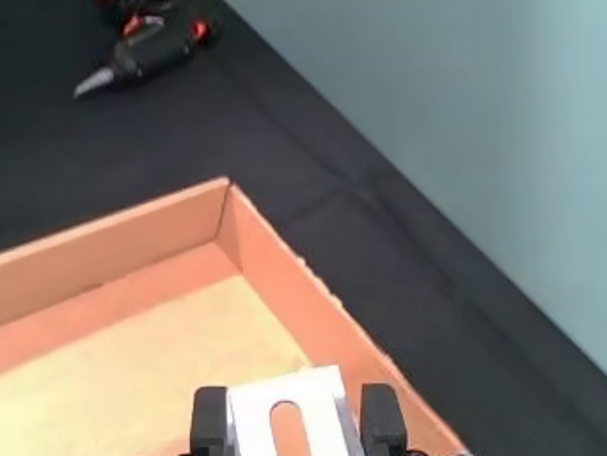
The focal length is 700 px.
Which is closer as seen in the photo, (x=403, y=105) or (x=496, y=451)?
(x=496, y=451)

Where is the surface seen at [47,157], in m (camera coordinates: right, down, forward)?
(-0.138, -0.038, 0.364)

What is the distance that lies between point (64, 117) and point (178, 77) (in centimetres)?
8.4

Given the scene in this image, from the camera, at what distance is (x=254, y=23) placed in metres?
0.963

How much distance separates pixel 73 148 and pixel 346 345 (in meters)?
0.185

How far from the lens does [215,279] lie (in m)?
0.341

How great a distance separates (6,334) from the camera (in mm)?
289

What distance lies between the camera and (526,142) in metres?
0.680

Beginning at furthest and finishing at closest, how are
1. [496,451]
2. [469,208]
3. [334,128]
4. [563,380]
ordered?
[469,208], [334,128], [563,380], [496,451]

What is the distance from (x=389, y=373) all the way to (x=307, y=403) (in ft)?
0.458

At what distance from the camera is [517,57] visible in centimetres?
65.6

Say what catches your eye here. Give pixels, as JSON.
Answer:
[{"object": "silver angle iron", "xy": [290, 449]}]

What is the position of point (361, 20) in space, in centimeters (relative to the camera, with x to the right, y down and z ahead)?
(6.6, -24.1, 80.1)

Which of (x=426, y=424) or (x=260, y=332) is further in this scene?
(x=260, y=332)

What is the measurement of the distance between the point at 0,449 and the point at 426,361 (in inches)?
7.59

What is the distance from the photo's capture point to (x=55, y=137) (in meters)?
0.375

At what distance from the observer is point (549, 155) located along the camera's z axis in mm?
666

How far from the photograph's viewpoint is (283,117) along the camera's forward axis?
44.0 centimetres
